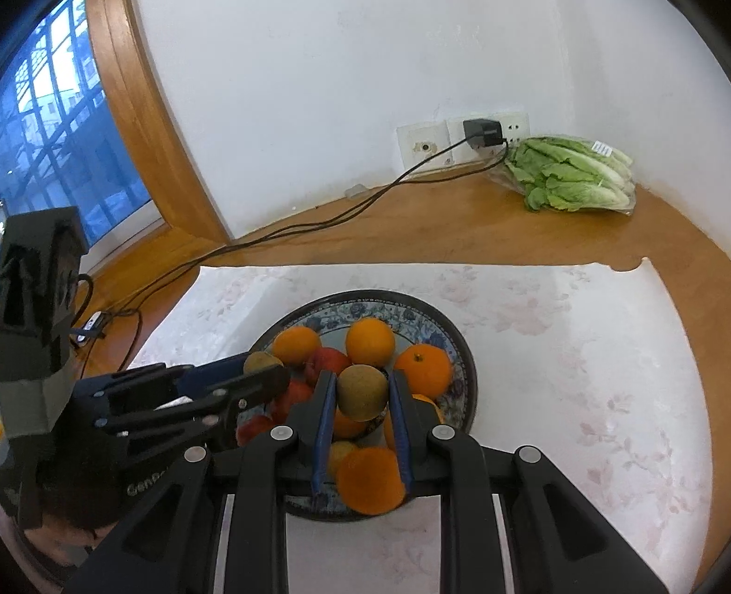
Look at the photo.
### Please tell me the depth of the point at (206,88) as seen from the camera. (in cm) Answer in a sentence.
Seen from the camera, the point at (206,88) lies at a depth of 30.3 cm.

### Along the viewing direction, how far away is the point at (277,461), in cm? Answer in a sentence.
The point at (277,461) appears at a camera distance of 6.7 cm.

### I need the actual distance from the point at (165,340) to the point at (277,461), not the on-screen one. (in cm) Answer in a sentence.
The distance from the point at (165,340) to the point at (277,461) is 32.4 cm.

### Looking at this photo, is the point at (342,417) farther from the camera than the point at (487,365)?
No

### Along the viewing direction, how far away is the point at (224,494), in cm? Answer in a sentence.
From where the picture was taken, the point at (224,494) is about 6.1 cm away.

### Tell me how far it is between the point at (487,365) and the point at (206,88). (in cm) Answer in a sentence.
In the real scene, the point at (487,365) and the point at (206,88) are separated by 51.1 cm, point to point.

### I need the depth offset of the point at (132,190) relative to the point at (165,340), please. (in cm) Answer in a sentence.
Depth-wise, the point at (132,190) exceeds the point at (165,340) by 25.7 cm.

